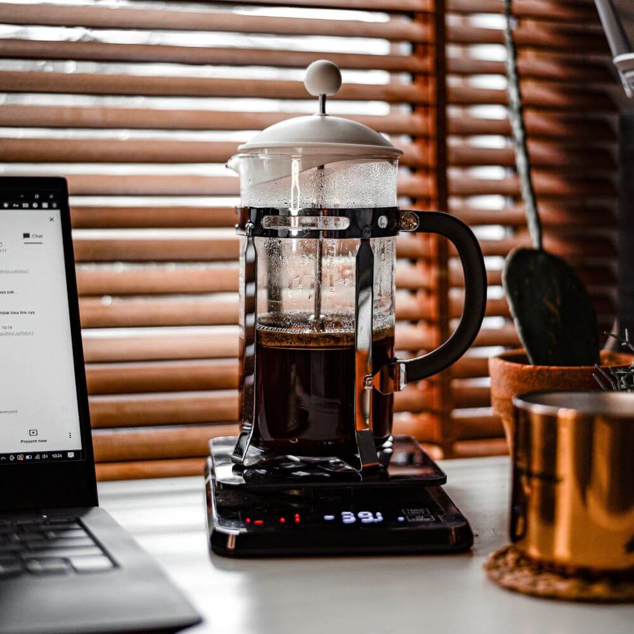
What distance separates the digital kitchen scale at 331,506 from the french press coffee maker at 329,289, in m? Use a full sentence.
The Euclidean distance from the digital kitchen scale at 331,506 to the french press coffee maker at 329,289 measures 0.136 m.

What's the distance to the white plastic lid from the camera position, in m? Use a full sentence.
The white plastic lid is at a depth of 0.766 m.

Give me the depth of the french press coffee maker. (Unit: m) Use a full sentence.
Relative to the camera, the french press coffee maker sits at a depth of 0.790 m.

